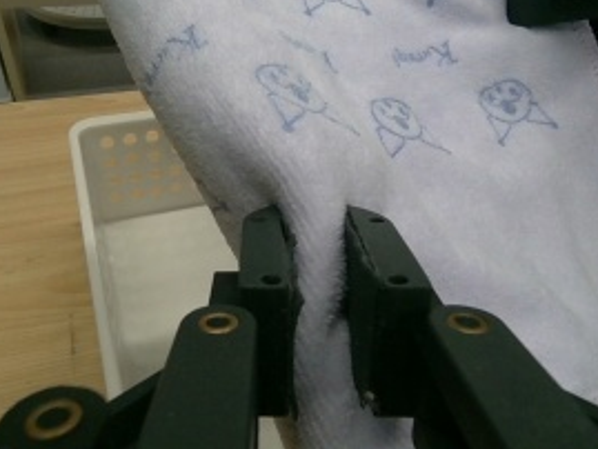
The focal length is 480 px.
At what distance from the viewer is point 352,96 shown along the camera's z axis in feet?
0.47

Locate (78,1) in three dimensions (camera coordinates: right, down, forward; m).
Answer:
(-0.588, -0.598, 1.237)

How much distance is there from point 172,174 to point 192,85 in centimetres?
26.1

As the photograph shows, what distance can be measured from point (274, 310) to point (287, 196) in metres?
0.03

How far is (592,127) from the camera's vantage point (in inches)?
7.29

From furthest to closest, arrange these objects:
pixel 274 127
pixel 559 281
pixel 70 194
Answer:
1. pixel 70 194
2. pixel 559 281
3. pixel 274 127

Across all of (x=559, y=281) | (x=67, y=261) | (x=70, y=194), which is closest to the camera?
(x=559, y=281)

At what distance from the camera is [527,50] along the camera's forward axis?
18.3 cm

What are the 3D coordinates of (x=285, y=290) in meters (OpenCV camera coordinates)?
(-0.002, 0.010, 0.076)

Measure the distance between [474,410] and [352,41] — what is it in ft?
0.44

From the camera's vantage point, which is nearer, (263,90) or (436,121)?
(263,90)

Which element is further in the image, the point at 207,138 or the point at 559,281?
the point at 559,281

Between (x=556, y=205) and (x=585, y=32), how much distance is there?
74 millimetres

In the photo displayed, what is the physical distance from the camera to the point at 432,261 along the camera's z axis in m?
0.12

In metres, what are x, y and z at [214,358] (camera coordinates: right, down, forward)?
(-0.011, 0.018, 0.062)

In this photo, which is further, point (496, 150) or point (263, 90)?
point (496, 150)

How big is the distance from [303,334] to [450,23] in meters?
0.14

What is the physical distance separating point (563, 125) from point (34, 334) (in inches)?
11.44

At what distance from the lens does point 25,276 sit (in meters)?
0.30

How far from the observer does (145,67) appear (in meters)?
0.10

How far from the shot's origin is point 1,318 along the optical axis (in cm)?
28.1

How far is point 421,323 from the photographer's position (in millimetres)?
77

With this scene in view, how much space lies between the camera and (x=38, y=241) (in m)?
0.33
